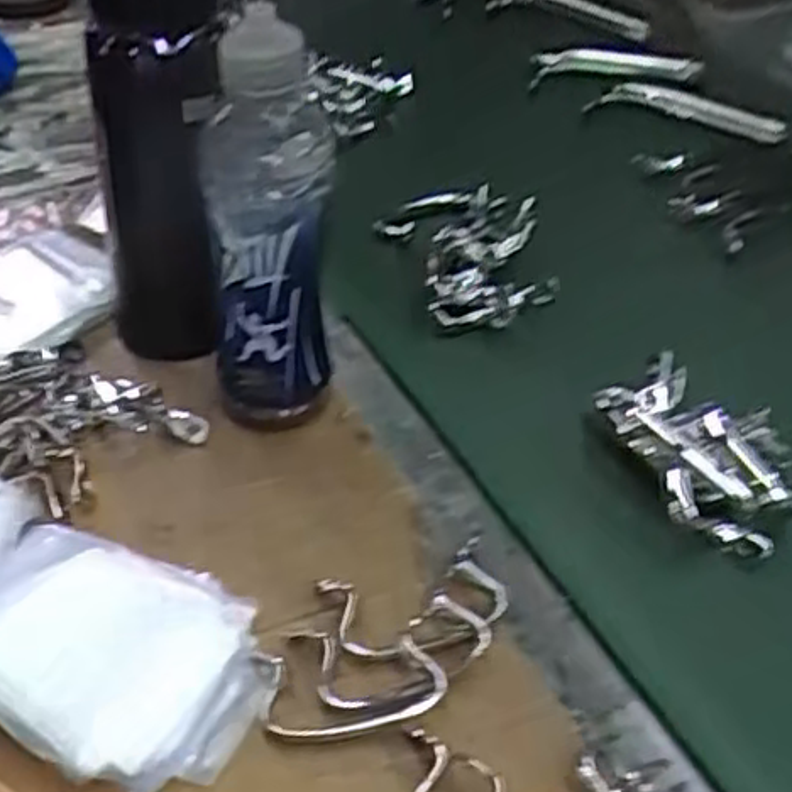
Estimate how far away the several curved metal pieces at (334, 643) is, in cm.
50.6
